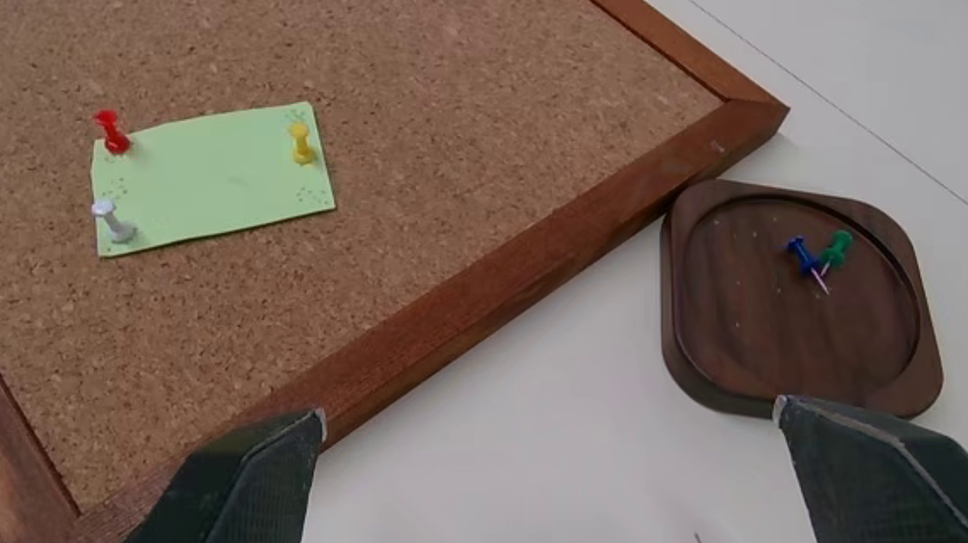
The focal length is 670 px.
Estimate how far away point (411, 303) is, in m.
0.206
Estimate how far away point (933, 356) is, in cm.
22.1
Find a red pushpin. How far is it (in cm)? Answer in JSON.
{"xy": [111, 126], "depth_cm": 21.8}
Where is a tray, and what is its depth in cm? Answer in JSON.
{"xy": [800, 303], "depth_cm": 22.6}
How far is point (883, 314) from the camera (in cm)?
22.8
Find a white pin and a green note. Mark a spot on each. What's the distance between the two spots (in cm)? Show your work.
White pin: pixel (111, 217), depth: about 20.1 cm
Green note: pixel (213, 177), depth: about 22.2 cm
Difference across the image: about 2.8 cm
Depth difference = 22.2 - 20.1 = 2.1 cm
Distance = sqrt(difference across the image^2 + depth difference^2) = sqrt(2.8^2 + 2.1^2) = 3.5 cm
